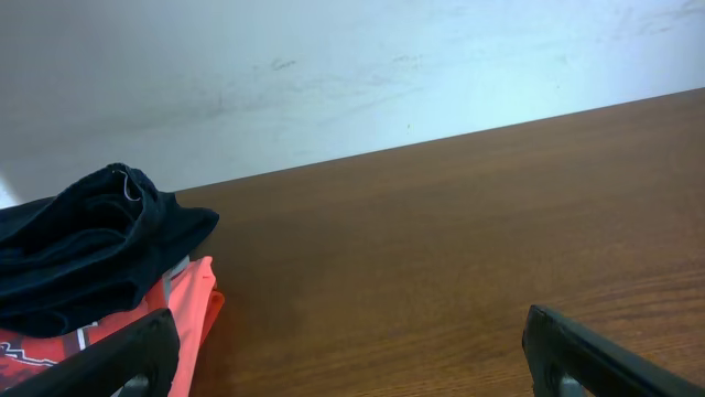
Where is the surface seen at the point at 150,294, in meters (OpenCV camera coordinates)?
(-0.138, 0.065, 0.241)

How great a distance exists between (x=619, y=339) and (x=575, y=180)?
0.241 metres

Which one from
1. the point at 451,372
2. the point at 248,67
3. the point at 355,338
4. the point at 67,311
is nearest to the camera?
the point at 67,311

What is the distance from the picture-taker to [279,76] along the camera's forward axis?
558 mm

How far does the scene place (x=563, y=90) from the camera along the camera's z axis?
614mm

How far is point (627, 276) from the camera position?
0.305 m

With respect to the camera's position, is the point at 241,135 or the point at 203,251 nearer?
the point at 203,251

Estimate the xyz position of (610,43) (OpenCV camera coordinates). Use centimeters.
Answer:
(42.4, -25.6, 58.3)

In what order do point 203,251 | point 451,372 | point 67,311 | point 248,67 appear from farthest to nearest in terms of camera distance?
point 248,67 → point 203,251 → point 451,372 → point 67,311

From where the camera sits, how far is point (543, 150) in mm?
530

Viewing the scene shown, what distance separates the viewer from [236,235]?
0.468 m

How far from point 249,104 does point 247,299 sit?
1.106ft

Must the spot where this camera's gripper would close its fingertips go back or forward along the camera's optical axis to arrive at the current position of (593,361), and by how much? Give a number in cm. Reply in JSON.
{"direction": "back", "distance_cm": 2.6}

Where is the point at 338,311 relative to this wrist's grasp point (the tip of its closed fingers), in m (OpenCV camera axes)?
(-0.012, 0.069, 0.231)

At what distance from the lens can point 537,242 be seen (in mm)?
362

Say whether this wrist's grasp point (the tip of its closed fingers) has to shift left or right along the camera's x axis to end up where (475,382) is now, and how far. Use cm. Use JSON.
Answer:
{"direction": "right", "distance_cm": 8.6}

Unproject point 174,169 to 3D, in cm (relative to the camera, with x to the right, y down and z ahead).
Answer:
(-30.8, -5.1, 61.4)

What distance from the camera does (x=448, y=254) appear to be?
0.368m

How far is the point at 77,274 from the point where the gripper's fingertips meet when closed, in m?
0.180

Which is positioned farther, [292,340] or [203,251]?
[203,251]

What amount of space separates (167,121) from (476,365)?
559 mm

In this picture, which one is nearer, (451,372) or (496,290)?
(451,372)

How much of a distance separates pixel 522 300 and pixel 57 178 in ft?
2.371

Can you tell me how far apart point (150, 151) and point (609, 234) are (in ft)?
2.144

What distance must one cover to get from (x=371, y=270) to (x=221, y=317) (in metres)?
0.153

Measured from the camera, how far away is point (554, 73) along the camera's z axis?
59.7 cm

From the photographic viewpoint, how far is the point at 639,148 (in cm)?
49.0
